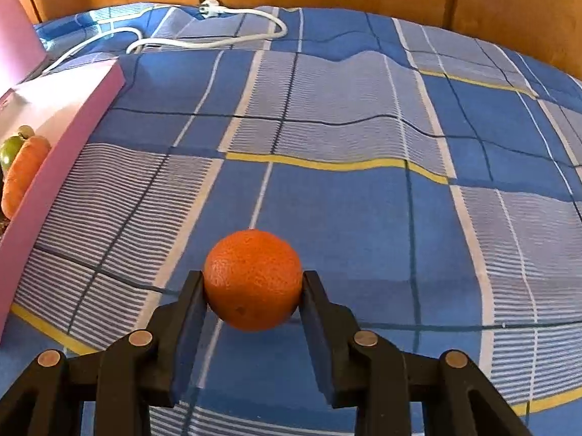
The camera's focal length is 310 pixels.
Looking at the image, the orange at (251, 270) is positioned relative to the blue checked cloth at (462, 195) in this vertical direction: down.
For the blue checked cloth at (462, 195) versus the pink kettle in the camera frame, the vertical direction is down.
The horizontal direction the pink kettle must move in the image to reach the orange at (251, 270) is right.
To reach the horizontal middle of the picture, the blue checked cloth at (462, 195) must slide left.
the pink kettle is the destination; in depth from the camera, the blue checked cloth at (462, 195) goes farther
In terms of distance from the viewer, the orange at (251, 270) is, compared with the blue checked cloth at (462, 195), closer.
